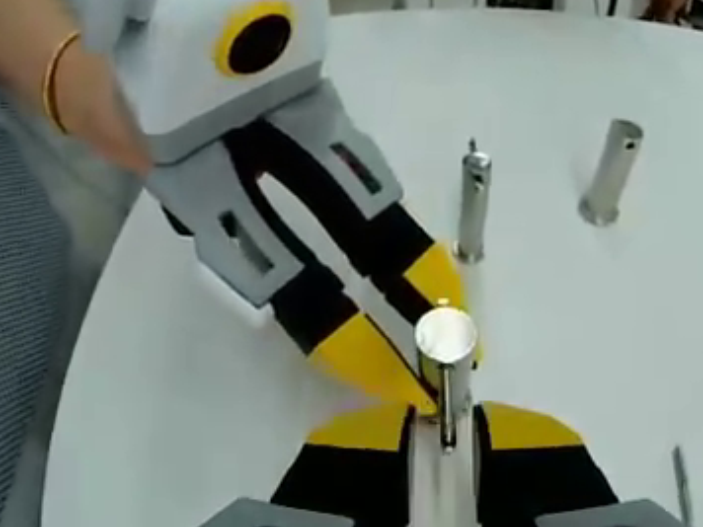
less depth (the spot at (583,285) vs the loose cotter pin seen at (678,484)):
The loose cotter pin seen at (678,484)
the spot at (143,156) z distance from camera:
140 mm
the spot at (603,468)–the spot at (352,172) distance:
161 mm
